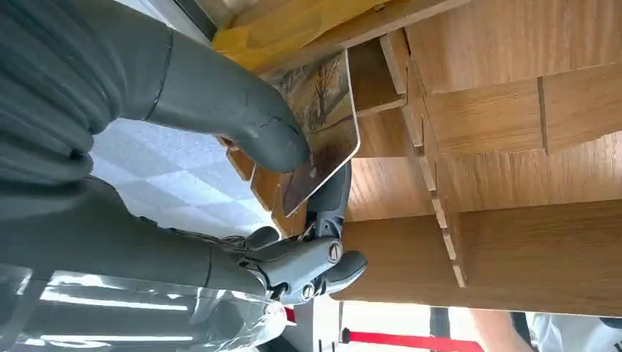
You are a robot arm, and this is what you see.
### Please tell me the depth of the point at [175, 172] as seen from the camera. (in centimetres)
211.8

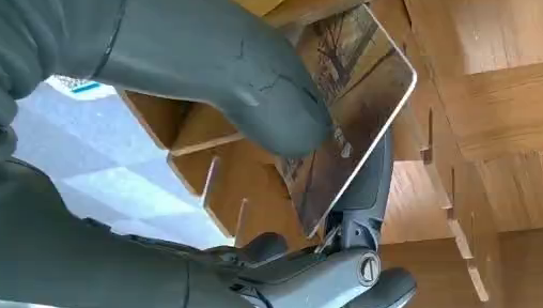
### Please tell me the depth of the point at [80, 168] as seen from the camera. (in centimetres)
224.6

